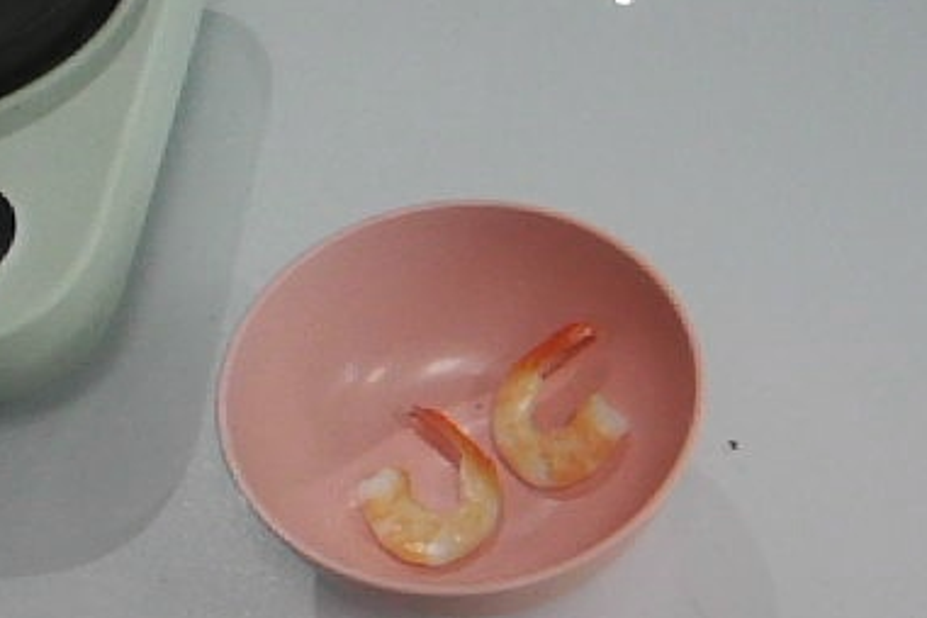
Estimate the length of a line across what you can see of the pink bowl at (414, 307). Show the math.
Physical span ≈ 13.2 cm
Edge pixels: (220, 400), (699, 400)
Span in pixels = 699 − 220 = 479 px
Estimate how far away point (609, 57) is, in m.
0.494
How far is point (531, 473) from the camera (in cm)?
37.0
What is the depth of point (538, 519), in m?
0.365
